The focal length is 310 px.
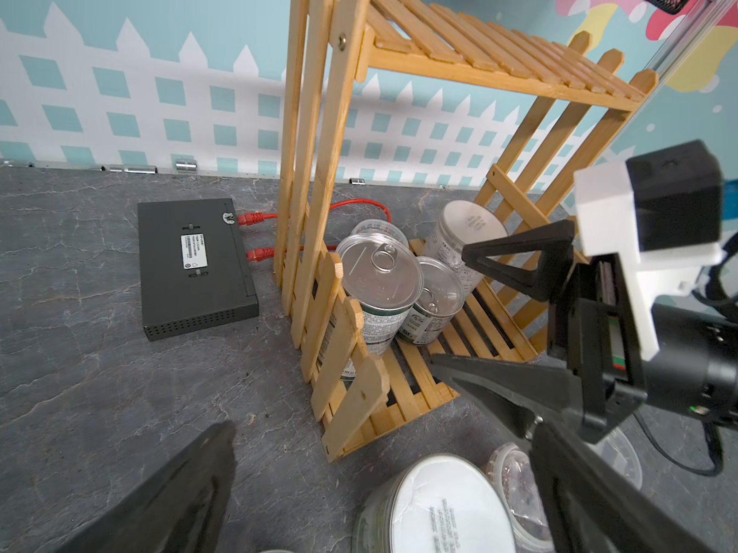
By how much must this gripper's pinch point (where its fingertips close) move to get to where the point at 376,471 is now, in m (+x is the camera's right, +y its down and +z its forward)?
(0.004, 0.119, 0.192)

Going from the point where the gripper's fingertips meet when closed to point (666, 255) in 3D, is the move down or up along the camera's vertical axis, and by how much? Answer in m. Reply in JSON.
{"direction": "up", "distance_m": 0.056}

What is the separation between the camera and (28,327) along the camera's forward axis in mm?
283

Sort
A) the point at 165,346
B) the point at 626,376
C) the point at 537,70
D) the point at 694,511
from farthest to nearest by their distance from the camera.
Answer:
the point at 694,511, the point at 165,346, the point at 537,70, the point at 626,376

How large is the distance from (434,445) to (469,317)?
167mm

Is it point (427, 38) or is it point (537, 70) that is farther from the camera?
point (537, 70)

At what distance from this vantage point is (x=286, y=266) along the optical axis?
1.013 ft

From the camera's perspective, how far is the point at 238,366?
1.018ft

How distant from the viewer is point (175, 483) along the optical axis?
0.258 feet

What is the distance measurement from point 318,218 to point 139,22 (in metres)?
0.342

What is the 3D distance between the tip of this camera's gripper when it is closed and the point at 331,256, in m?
0.122

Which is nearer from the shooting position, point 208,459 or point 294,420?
point 208,459

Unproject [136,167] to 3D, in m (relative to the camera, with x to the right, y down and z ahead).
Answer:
(-0.316, -0.141, 0.429)

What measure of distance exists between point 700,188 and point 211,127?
0.512 m

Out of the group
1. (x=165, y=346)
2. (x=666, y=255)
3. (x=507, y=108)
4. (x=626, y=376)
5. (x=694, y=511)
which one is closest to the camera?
(x=666, y=255)

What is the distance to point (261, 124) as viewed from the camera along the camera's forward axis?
46.3cm

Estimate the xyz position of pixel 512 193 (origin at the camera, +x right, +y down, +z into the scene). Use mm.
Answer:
(187, -102, 393)

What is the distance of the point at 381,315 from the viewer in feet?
0.745

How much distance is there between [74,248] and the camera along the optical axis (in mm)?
336

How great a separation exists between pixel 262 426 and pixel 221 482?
0.204 meters

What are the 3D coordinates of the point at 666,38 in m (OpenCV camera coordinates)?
(0.573, -0.429, 0.560)

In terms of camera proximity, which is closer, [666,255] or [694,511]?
[666,255]

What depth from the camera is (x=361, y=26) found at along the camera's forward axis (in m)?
0.131

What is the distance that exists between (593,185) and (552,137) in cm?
25.6

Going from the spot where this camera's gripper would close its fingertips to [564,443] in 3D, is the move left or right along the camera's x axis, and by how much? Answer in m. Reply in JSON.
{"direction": "right", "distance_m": 0.047}

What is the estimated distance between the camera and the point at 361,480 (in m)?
0.281

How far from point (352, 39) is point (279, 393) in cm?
27.7
